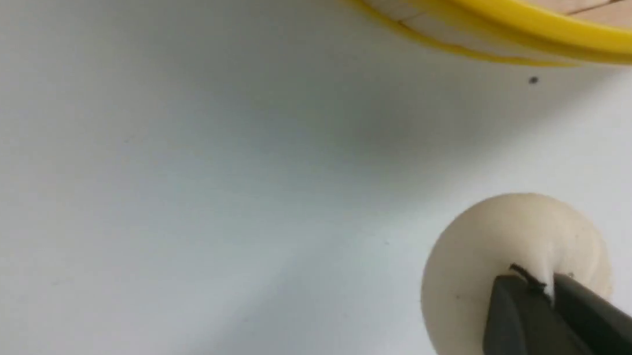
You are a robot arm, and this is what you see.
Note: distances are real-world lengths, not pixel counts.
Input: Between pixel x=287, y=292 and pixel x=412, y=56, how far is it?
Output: 93 mm.
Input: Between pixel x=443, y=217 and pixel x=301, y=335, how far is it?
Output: 68 mm.
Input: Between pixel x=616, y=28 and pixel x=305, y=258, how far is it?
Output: 119 mm.
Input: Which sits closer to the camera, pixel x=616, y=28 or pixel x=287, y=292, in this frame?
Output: Pixel x=616, y=28.
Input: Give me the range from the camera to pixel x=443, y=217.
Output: 186 mm.
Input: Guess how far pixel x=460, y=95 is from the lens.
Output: 176 mm.
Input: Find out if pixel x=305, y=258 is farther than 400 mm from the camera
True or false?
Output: False.
